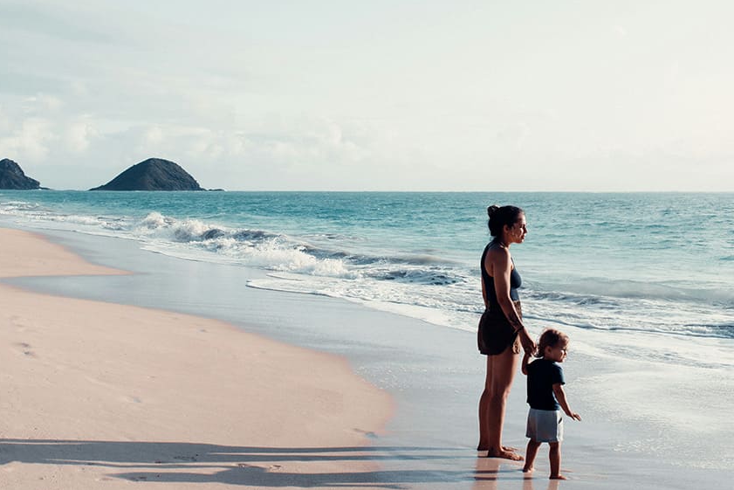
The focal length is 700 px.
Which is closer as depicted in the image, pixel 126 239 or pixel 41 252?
pixel 41 252

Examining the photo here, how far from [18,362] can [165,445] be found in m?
2.15

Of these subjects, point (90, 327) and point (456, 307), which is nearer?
point (90, 327)

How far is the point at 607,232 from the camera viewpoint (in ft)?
123

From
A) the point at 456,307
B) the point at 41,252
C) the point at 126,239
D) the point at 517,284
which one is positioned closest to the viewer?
the point at 517,284

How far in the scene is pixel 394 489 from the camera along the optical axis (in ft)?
14.2

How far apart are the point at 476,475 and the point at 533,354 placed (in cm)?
89

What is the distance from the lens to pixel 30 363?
20.0 ft

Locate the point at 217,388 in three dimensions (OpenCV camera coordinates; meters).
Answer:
(-1.36, 1.31, 6.39)

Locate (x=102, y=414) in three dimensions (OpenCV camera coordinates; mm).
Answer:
(-1964, 1258, 5186)

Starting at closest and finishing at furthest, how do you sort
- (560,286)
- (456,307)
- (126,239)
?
(456,307)
(560,286)
(126,239)

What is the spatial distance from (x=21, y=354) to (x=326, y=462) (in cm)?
335

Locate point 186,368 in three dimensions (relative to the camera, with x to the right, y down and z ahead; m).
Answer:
(-1.81, 1.23, 7.01)

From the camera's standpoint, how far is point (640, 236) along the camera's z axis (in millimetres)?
34880

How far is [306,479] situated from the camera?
14.3 ft

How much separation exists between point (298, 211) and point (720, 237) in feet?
136

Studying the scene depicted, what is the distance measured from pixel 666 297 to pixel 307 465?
12849 mm

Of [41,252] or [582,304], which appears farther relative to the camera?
[41,252]

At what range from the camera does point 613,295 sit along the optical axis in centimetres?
1561

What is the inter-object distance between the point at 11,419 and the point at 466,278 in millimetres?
13753

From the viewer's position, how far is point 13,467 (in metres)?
4.06

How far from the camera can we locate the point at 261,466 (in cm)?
454

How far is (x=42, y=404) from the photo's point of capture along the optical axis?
16.9ft
